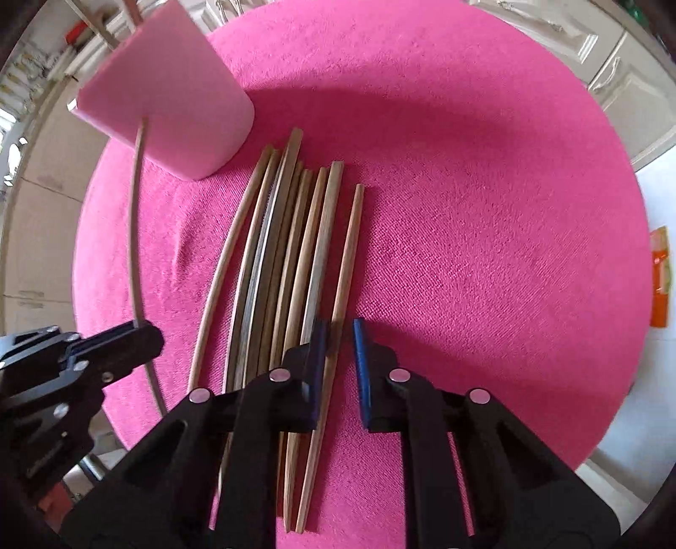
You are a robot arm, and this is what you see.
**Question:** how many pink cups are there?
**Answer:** there is one pink cup.

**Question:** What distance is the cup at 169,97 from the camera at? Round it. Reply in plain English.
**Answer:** The image puts the cup at 169,97 at a depth of 4 inches.

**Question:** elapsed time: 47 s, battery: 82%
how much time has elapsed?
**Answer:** 47 seconds have elapsed.

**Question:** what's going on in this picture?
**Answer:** black robot grippers are over a round pink surface with a bunch of thin wooden sticks lying on it and a pink cup near the edge, in what looks like a kitchen.

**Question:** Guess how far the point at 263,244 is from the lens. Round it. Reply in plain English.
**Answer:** From where the picture was taken, the point at 263,244 is about 6 inches away.

